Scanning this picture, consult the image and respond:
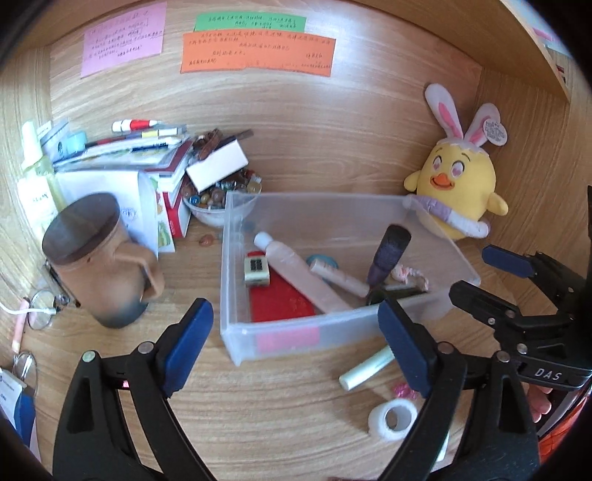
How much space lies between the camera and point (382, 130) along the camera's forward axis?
33.5cm

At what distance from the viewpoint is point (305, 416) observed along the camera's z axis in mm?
149

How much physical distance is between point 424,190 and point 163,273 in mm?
413

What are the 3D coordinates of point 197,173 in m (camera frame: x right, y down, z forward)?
(-0.120, -0.080, 0.249)

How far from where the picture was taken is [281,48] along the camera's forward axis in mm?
225

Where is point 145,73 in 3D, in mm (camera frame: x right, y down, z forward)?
(-207, -230, 198)

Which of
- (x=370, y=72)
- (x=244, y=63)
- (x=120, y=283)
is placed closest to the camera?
(x=120, y=283)

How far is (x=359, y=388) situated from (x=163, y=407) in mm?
185

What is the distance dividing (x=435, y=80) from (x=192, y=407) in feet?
1.827

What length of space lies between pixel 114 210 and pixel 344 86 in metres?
0.330

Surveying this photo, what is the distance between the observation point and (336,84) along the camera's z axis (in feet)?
0.898

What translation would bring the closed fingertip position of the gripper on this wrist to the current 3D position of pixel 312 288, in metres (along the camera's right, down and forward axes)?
(0.016, 0.013, 0.085)

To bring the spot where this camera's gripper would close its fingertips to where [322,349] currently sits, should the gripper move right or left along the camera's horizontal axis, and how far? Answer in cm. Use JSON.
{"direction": "right", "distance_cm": 2.6}

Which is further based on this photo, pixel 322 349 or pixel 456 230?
pixel 456 230

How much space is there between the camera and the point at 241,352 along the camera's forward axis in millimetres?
163

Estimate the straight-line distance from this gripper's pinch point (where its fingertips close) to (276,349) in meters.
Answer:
0.073

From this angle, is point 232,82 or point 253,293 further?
point 232,82

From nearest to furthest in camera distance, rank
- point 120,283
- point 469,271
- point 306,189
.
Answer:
point 120,283 → point 469,271 → point 306,189

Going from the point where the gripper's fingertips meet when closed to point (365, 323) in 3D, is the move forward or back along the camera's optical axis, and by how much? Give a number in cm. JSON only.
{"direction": "forward", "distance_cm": 3.5}

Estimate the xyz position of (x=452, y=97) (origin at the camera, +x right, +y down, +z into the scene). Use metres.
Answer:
(0.299, -0.270, 0.292)

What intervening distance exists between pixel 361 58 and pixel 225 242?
318 mm

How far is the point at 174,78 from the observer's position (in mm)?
219

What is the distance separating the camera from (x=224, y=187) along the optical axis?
0.902 feet

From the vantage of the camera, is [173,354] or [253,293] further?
[253,293]

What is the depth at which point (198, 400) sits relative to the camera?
0.145 metres

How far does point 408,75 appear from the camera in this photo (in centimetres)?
26.7

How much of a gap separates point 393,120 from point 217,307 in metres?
0.384
